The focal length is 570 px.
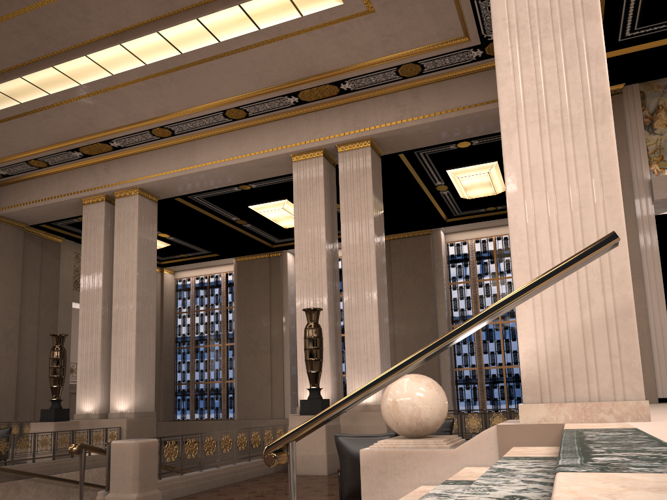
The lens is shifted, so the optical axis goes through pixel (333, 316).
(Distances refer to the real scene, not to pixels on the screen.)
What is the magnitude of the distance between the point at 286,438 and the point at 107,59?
929 cm

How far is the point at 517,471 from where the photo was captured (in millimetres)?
2426

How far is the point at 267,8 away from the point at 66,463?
890cm

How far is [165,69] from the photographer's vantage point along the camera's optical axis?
34.6 feet

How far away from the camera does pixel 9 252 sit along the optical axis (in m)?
15.4

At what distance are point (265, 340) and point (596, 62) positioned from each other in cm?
1635

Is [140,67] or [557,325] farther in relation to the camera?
[140,67]

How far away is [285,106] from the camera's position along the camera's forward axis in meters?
11.8

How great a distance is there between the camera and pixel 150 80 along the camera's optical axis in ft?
35.7

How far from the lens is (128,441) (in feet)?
20.6

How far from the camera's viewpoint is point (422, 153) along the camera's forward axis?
12.6 metres

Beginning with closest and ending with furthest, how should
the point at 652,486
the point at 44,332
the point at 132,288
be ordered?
the point at 652,486, the point at 132,288, the point at 44,332

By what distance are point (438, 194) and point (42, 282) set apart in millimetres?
11461

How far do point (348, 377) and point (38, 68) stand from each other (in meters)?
8.04

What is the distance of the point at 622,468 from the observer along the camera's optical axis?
131 centimetres

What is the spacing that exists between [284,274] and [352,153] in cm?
842

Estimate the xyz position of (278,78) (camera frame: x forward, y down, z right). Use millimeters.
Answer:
(10965, -4538, -1052)

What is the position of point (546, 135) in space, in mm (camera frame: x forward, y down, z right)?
(3842, -1211, 1424)

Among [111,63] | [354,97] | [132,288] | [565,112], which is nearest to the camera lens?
[565,112]

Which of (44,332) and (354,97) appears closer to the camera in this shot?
(354,97)

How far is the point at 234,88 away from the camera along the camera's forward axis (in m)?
11.3

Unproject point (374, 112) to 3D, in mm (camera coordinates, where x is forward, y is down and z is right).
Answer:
(11336, -4023, 804)
